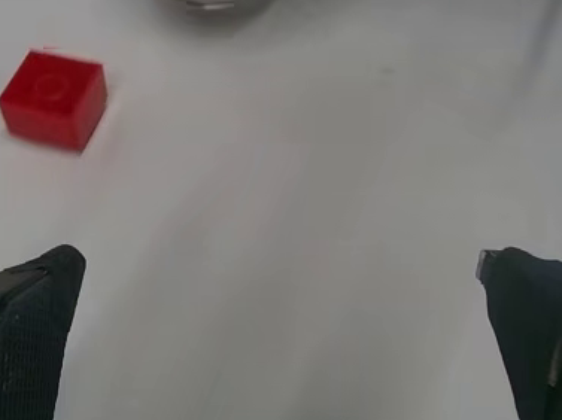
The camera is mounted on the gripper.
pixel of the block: 51,96
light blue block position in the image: No light blue block in this image.
